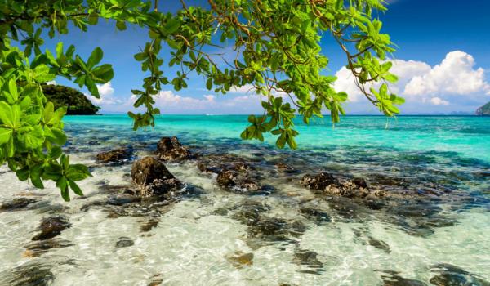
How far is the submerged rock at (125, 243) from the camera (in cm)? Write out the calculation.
Opposite edges: (115, 243), (134, 243)
Real size ≈ 33.9 cm
Size in the image = 134 - 115 = 19 px
Focal length ≈ 290 px
Distance = focal length × real size / size in the image = 290 × 33.9 / 19 = 517.4 cm
